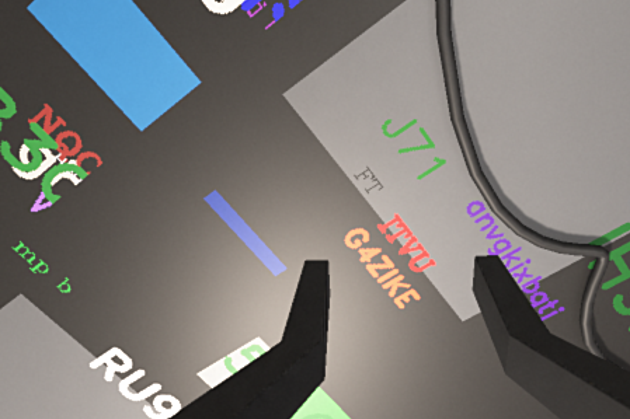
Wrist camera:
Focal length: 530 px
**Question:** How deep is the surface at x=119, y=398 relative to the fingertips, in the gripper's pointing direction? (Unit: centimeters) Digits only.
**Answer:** 8.7

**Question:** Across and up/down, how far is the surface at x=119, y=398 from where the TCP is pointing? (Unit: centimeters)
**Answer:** left 11.9 and down 11.7

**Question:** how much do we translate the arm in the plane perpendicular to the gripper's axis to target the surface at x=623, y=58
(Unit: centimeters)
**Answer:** right 7.6 and up 3.8

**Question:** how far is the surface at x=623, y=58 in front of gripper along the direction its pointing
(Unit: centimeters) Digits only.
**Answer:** 7.0

